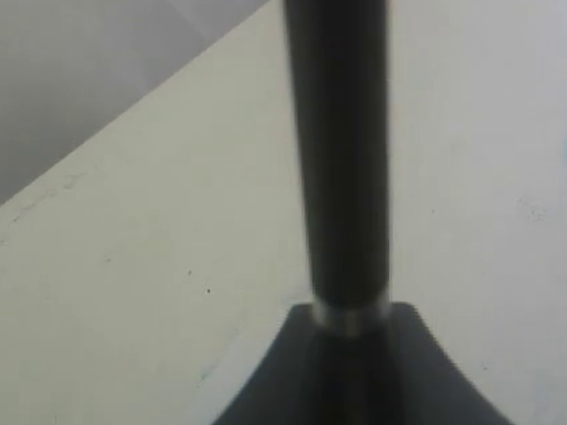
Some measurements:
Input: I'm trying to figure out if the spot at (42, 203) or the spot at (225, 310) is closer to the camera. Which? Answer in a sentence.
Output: Comparing the spot at (42, 203) and the spot at (225, 310), the smaller distance from the camera belongs to the spot at (225, 310).
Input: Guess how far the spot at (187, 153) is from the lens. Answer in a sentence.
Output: The depth of the spot at (187, 153) is 49.0 centimetres.
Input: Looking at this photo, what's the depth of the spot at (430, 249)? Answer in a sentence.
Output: The camera is separated from the spot at (430, 249) by 35.3 centimetres.
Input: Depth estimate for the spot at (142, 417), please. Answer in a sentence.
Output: The distance between the lens and the spot at (142, 417) is 39.3 centimetres.
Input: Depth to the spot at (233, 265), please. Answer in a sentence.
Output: The spot at (233, 265) is at a depth of 41.6 centimetres.
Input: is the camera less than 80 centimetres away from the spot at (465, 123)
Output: Yep
